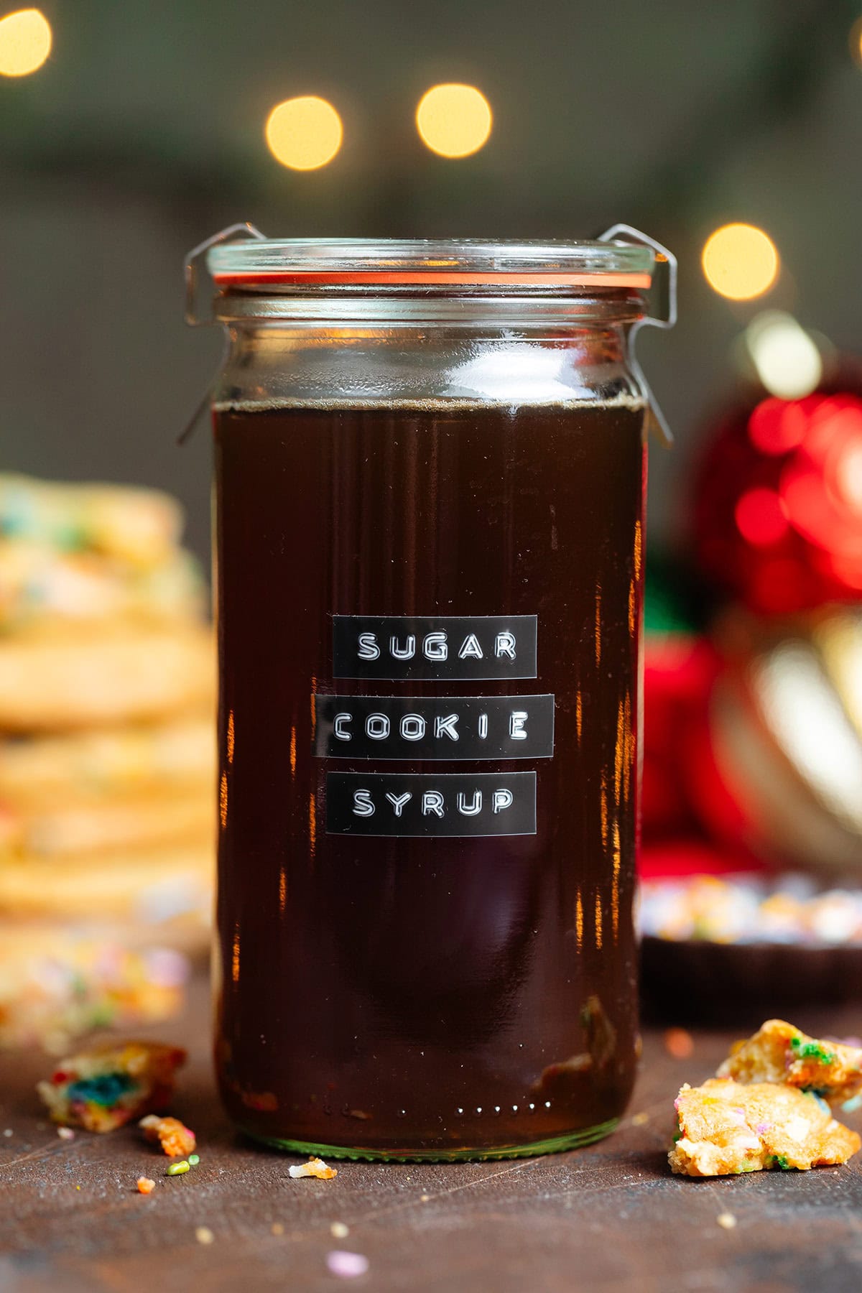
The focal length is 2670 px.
[request] Checking: how far is the orange rubber gasket from my camera right now? Roughly is fine. Reply in plain English.
[reply] The orange rubber gasket sits 38 cm from the camera.
[request] Actual length of the jar base, please. Roughly is fine. Reply in plain English.
[reply] The overall length of the jar base works out to 5 cm.
[request] Sanity check: how long is the orange rubber gasket really? Roughly is fine. Reply in plain English.
[reply] The length of the orange rubber gasket is about 6 cm.
[request] real length of the black label sticker at (433,728)? Roughly is fine. Reply in plain English.
[reply] A ruler laid along the black label sticker at (433,728) would read about 3 cm.
[request] How long is it, the broken cookie piece at (111,1084)? Roughly is fine. Reply in plain English.
[reply] The maximum extent of the broken cookie piece at (111,1084) is roughly 2 cm.
[request] What's the distance between the orange rubber gasket at (429,277) and the black label sticker at (433,728)? Roughly is fine. Reply in plain English.
[reply] Going straight from the orange rubber gasket at (429,277) to the black label sticker at (433,728) covers 6 cm.
